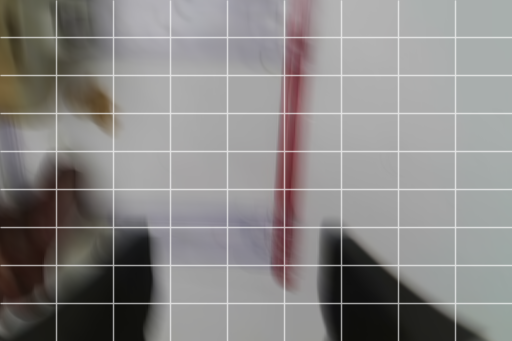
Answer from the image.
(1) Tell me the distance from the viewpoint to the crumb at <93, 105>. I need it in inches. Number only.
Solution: 9.7
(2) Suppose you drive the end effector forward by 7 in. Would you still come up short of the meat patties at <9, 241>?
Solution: Nope.
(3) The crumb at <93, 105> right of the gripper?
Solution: Nope.
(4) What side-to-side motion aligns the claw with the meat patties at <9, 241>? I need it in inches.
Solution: 4.5 left
